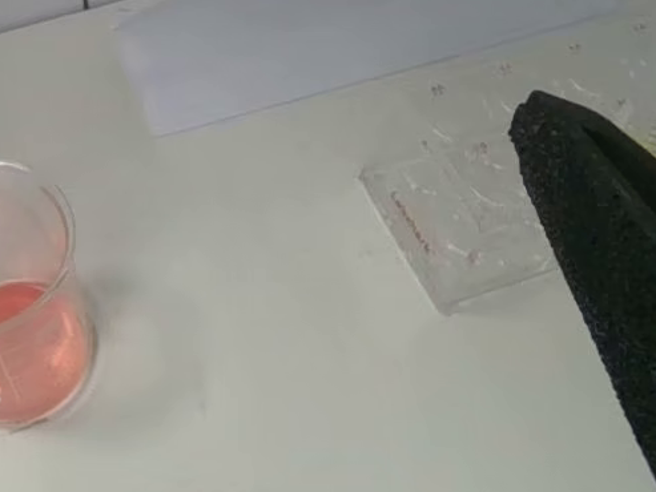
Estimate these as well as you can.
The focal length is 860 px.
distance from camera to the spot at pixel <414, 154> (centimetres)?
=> Roughly 49.1 cm
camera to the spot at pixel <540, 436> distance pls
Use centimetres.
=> Roughly 42.5 cm
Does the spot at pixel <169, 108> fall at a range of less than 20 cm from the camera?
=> No
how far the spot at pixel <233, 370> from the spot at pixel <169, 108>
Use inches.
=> Roughly 6.2 in
